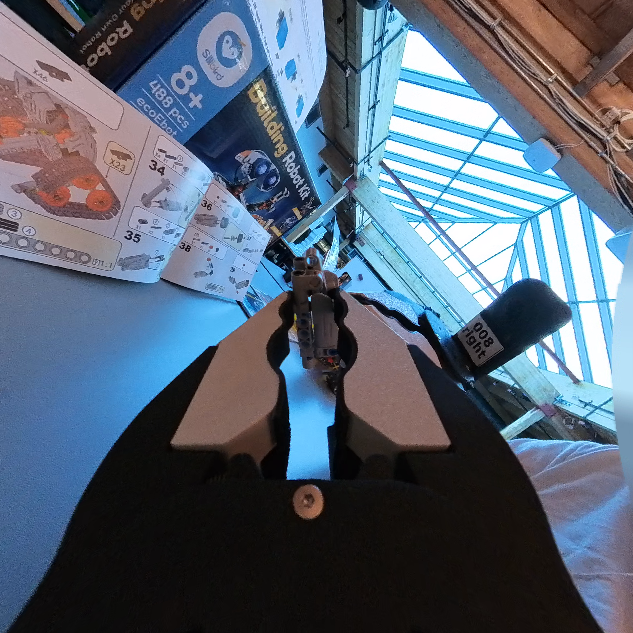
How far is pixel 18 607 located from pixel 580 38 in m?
3.57

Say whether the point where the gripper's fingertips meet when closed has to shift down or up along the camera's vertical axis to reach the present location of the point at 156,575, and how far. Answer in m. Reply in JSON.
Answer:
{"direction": "down", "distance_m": 0.055}

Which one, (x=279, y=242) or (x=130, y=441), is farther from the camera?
(x=279, y=242)

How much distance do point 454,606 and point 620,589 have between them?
14.37 inches

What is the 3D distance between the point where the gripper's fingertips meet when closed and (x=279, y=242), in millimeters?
4962

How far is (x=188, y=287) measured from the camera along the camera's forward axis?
32.5 cm

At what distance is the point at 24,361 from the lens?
13.2 centimetres

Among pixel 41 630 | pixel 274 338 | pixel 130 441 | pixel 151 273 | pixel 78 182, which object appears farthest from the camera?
pixel 151 273

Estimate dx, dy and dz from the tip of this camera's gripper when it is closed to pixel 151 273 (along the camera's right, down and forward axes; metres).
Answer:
(-0.155, -0.026, 0.098)

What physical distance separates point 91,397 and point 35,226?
116 millimetres

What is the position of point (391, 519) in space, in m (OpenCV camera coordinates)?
(0.013, 0.036, 0.048)

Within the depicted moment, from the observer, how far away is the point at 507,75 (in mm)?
2076

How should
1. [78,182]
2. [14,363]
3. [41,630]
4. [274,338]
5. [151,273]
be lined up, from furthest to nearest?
[151,273] → [78,182] → [14,363] → [274,338] → [41,630]

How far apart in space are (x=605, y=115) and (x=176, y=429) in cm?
327.9

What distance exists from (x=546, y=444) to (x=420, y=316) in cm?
35.4

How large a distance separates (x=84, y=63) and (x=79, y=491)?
10.54 inches

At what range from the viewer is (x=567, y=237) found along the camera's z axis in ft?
15.78

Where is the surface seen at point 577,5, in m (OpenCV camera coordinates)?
(1.865, -2.226, 1.898)

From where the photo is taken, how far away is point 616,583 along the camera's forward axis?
23.4cm

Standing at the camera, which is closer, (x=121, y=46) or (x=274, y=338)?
(x=274, y=338)

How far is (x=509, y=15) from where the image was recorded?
208.2 cm

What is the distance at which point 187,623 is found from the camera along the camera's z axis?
38mm

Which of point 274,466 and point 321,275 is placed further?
point 274,466

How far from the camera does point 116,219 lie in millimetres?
204

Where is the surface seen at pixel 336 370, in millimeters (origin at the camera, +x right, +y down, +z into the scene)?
(43, 115, 568)

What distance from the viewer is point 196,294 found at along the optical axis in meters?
0.34

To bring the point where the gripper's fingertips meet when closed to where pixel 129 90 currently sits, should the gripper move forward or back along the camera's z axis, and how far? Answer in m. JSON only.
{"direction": "forward", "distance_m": 0.037}
